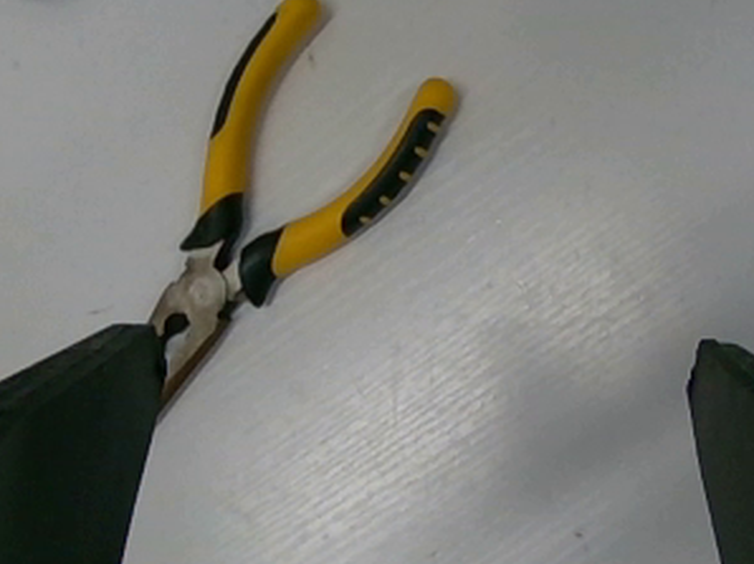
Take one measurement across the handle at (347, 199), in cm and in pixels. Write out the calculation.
Physical size ~ 9.5 cm
Opposite edges: (244, 294), (457, 100)
Size in pixels = sqrt((457 - 244)**2 + (294 - 100)**2) = 288 px
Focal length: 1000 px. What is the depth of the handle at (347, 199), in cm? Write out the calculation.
Distance = focal length * physical size / size in pixels = 1000 * 9.5 / 288 = 33.0 cm
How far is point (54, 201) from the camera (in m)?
0.36
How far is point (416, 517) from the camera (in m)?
0.32
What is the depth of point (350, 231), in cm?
32.5
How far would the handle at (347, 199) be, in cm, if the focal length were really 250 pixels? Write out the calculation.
Distance = focal length * physical size / size in pixels = 250 * 9.5 / 288 = 8.2 cm
